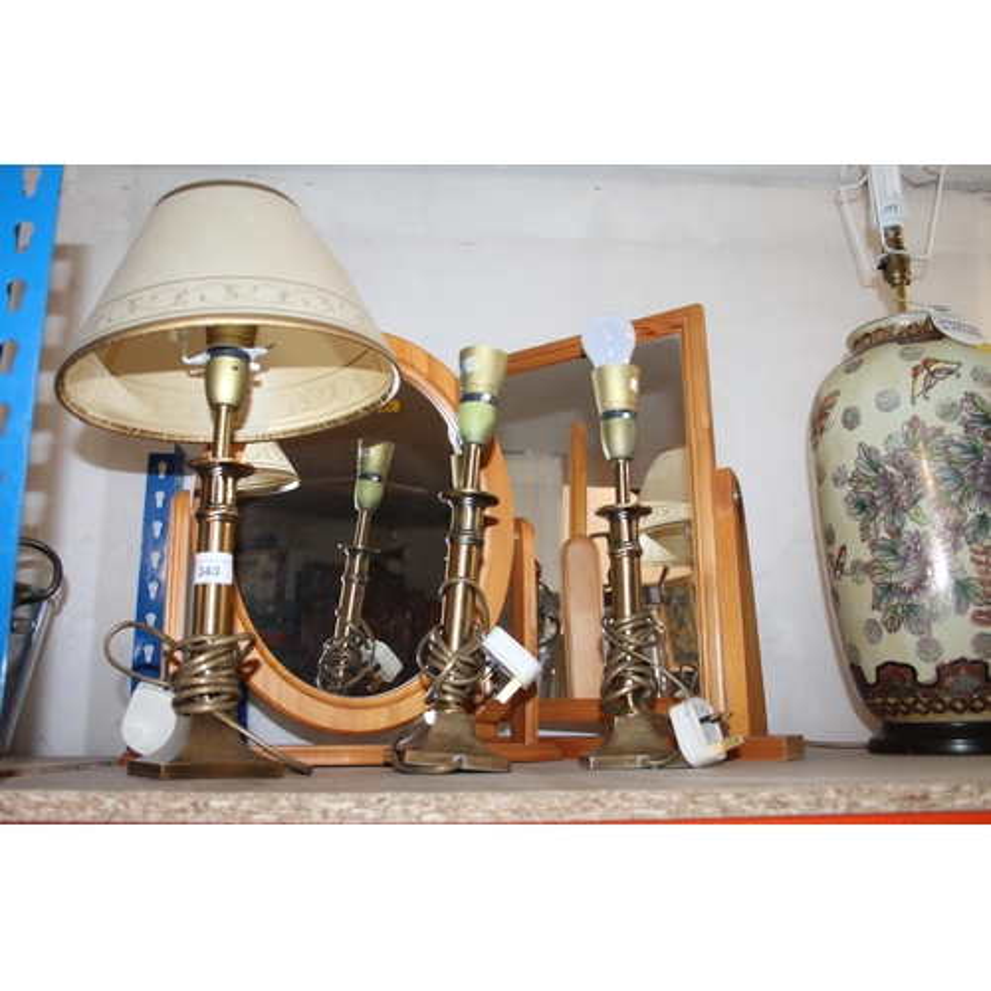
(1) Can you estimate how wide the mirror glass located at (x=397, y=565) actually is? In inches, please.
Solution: 9.2
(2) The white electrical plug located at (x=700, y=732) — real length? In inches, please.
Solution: 2.0
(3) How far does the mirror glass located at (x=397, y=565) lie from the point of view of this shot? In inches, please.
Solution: 48.3
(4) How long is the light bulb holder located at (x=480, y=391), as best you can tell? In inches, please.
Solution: 2.9
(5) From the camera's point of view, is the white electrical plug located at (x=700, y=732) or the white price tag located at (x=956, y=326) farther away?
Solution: white price tag
